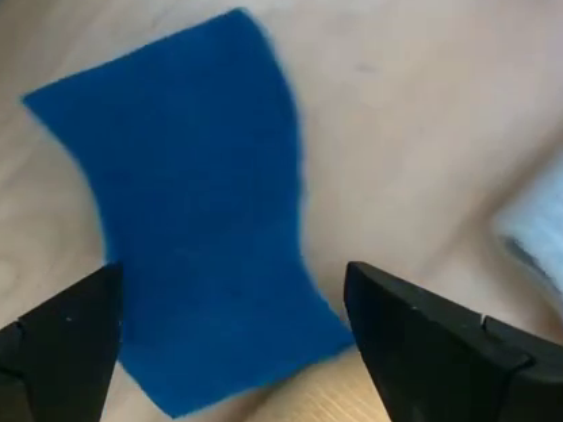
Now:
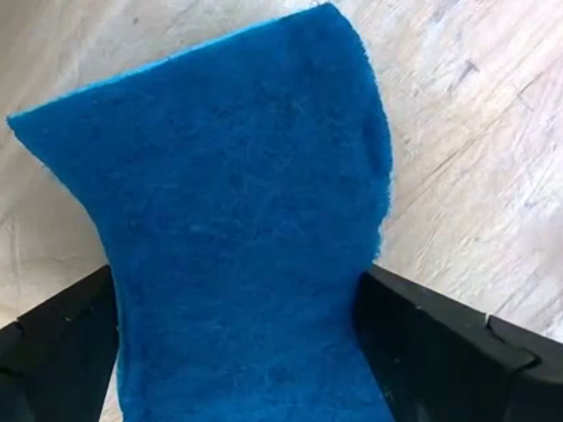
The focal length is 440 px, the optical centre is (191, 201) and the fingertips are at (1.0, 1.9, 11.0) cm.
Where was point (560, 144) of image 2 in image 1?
[441, 123]
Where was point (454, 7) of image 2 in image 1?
[353, 24]
